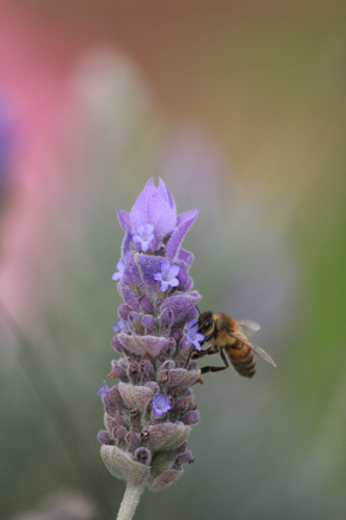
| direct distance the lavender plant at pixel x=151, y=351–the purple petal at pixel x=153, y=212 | 2.2 cm |
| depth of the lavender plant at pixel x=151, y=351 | 11.1 cm |
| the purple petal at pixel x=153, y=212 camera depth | 11.4 cm |
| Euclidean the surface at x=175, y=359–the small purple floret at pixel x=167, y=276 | 1.4 cm |
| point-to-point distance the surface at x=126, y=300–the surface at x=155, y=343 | 0.9 cm |
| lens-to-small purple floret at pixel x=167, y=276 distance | 11.1 cm |
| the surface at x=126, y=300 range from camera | 11.4 cm |
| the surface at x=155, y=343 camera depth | 10.9 cm |
